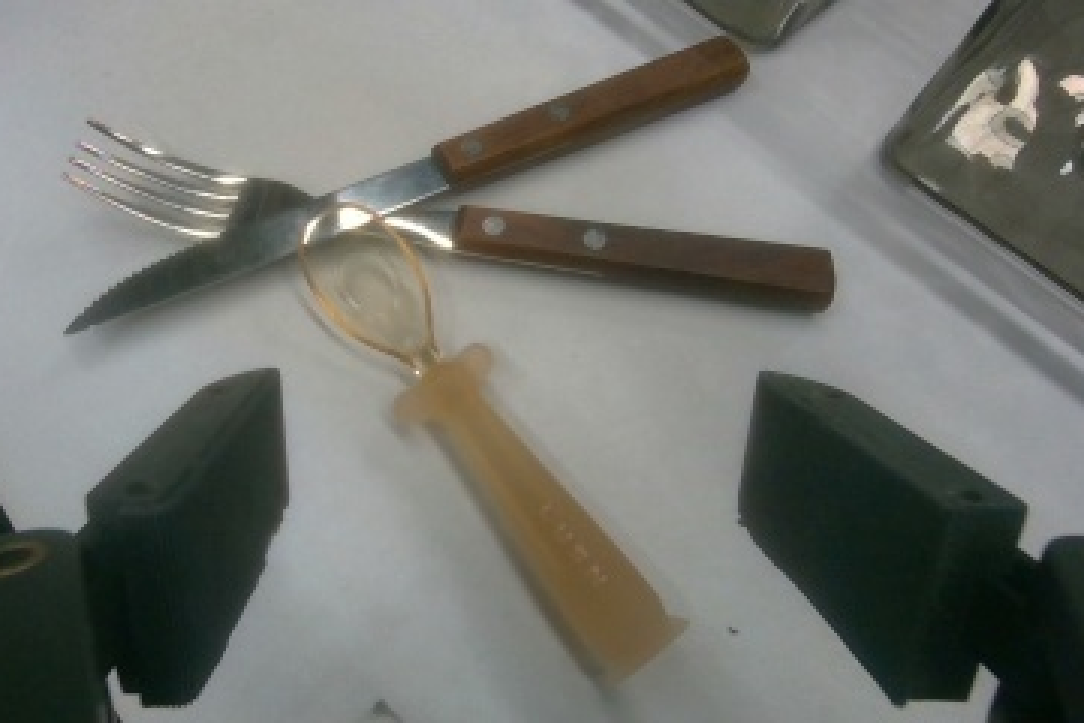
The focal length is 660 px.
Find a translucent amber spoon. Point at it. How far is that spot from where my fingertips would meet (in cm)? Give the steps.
Where the fingertips would meet: pixel (505, 399), depth ~ 11.2 cm
Translucent amber spoon: pixel (362, 272), depth ~ 17.9 cm
Ahead = object depth - fingertip depth = 17.9 - 11.2 = 6.7 cm
Right of the fingertips ~ -3.4 cm
Down from the fingertips ~ -3.1 cm
Straight-line distance = sqrt(ahead**2 + right**2 + down**2) = sqrt(6.7**2 + (-3.4)**2 + (-3.1)**2) = 8.1 cm
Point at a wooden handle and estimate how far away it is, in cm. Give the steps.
Position in the image: (679, 82)
Edge pixels: (583, 91), (600, 136)
Size in pixels = sqrt((600 - 583)**2 + (136 - 91)**2) = 48 px
Actual size ~ 1.4 cm
Depth = focal length * actual size / size in pixels = 660 * 1.4 / 48 = 19.2 cm
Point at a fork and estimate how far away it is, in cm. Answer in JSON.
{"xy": [194, 200], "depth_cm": 19.1}
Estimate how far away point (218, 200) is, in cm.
19.1
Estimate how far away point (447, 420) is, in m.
0.155
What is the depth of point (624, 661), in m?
0.128
